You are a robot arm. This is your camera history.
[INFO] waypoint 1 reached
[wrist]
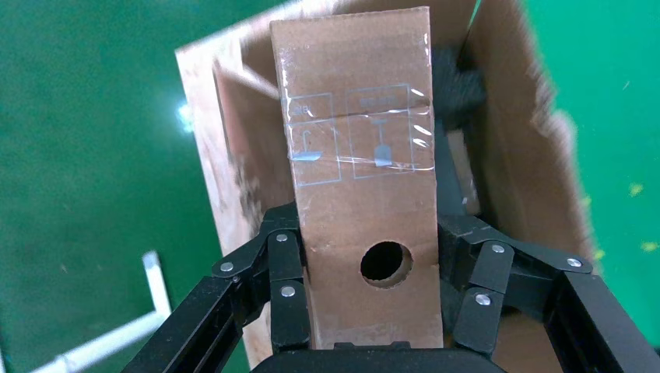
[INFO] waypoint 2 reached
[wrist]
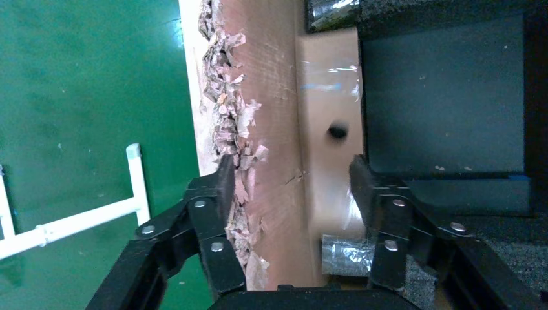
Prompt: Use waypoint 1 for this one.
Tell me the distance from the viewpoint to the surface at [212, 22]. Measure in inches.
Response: The range from the camera to the surface at [212, 22] is 21.5 inches.

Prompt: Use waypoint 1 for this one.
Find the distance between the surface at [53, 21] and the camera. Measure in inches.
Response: The range from the camera to the surface at [53, 21] is 24.1 inches.

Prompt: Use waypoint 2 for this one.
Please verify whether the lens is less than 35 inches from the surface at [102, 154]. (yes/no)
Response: Yes

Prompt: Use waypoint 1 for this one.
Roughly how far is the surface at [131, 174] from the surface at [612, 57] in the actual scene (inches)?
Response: distance from the surface at [131, 174] to the surface at [612, 57] is roughly 30.0 inches

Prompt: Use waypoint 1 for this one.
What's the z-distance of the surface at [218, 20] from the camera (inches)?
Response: From the lens, the surface at [218, 20] is about 21.4 inches away.

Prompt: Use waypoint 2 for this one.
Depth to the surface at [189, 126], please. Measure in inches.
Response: From where the picture was taken, the surface at [189, 126] is about 15.6 inches away.

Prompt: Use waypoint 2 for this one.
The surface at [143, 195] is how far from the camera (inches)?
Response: The distance between the lens and the surface at [143, 195] is 17.5 inches.

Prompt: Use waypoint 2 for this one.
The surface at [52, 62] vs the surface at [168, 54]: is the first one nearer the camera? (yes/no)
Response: No

